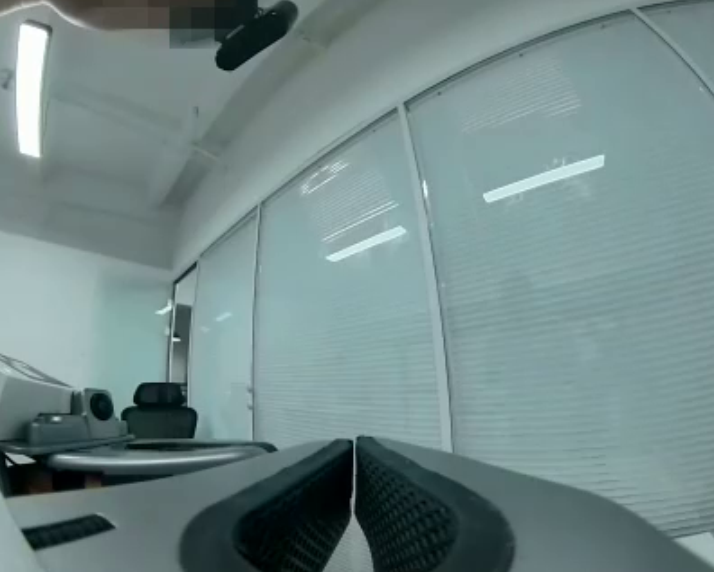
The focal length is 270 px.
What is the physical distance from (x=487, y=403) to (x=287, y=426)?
882 mm

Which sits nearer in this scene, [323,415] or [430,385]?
[430,385]

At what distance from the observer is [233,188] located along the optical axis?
80.22 inches

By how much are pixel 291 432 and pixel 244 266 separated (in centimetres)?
104.5

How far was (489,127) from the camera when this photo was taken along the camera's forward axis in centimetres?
82.4

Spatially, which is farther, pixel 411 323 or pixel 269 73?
pixel 269 73

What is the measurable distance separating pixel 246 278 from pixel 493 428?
1.499 meters

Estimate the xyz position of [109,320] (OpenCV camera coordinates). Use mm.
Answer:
(-2529, 312, 2208)

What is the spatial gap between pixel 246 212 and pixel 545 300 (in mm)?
1781

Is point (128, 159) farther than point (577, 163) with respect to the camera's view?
Yes

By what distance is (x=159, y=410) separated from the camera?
4.771 ft

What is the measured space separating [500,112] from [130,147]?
121.69 inches

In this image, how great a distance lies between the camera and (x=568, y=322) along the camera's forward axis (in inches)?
22.96

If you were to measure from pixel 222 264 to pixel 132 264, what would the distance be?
1.602m

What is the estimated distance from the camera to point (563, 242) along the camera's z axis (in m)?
0.625

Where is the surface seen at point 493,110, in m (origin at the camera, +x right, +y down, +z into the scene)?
(0.479, -0.630, 0.825)

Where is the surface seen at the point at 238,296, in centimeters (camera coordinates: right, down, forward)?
(-74.0, 6.3, 163.0)

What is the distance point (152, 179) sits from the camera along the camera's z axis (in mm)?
2524

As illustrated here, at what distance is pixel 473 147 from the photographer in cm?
85.2

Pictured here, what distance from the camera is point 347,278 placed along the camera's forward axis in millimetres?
1084

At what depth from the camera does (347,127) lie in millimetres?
1276

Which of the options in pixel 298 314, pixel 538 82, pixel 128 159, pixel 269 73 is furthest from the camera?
pixel 128 159

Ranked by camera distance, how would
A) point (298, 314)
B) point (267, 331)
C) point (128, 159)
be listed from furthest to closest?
point (128, 159), point (267, 331), point (298, 314)
